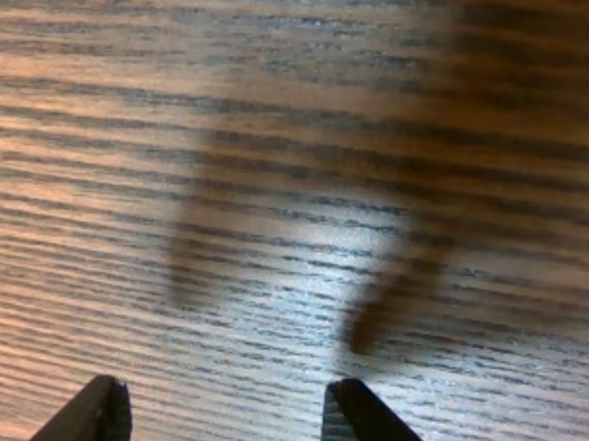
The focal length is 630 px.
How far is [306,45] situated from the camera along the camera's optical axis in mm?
79

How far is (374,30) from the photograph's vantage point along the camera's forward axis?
76mm

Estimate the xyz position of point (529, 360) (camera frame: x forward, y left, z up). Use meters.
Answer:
(0.098, -0.034, -0.020)

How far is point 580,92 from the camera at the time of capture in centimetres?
7.6

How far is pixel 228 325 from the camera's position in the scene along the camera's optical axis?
107 millimetres

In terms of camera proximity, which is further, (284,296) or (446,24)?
(284,296)

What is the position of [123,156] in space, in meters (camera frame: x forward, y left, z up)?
(0.093, 0.026, 0.010)

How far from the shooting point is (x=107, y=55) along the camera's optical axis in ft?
0.277

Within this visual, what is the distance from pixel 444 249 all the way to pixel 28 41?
66 mm

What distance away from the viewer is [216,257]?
10.0 centimetres

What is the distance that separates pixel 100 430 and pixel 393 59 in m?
0.058

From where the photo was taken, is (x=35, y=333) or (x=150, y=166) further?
(x=35, y=333)

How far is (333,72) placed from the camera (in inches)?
3.15

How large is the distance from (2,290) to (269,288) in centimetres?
5.2

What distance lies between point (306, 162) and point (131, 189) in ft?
0.093

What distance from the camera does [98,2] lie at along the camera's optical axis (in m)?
0.081

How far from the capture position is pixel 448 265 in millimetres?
92

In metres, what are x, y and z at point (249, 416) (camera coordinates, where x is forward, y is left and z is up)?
(0.118, 0.009, -0.036)

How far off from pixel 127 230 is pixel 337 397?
0.135ft

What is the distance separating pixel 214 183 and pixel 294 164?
0.013 m

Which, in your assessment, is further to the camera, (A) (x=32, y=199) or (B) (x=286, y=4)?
(A) (x=32, y=199)
